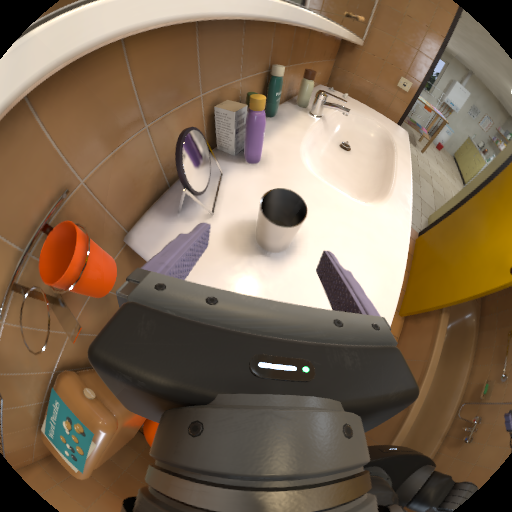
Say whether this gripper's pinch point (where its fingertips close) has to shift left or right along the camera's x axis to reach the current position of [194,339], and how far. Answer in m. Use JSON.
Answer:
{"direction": "left", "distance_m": 0.027}

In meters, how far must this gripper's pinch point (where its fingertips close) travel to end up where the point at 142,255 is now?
0.293

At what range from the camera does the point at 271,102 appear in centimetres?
49.7

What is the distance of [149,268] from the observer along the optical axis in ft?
0.303

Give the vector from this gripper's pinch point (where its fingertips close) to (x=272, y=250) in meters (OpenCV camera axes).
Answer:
(0.021, -0.003, 0.177)

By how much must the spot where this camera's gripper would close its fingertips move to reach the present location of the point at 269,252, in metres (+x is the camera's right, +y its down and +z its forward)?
(0.016, 0.001, 0.186)

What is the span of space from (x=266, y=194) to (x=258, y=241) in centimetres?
9.8

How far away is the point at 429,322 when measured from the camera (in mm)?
918

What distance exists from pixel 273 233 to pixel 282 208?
78 millimetres

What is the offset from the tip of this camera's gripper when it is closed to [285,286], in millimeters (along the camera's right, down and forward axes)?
(44, 63, 164)

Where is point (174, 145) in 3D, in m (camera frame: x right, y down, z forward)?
(-0.178, -0.241, 0.351)

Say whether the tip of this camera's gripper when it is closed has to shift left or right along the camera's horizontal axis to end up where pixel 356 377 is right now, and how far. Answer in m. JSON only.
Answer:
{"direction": "right", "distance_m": 0.021}

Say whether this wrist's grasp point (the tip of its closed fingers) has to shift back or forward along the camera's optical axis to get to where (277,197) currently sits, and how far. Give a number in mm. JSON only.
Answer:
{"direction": "forward", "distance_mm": 141}

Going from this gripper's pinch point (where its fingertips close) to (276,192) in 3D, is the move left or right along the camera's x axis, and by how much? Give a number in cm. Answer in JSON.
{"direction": "right", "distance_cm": 2.5}

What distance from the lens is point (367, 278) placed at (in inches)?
14.50

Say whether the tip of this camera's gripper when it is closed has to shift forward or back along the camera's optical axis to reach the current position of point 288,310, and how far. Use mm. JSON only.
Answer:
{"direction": "back", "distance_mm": 113}

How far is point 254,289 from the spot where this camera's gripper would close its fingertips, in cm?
17.2

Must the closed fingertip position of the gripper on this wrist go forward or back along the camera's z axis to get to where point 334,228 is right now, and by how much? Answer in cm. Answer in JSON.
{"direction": "forward", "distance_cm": 22.0}

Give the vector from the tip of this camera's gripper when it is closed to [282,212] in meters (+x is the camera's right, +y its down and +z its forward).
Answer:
(0.042, -0.076, 0.181)
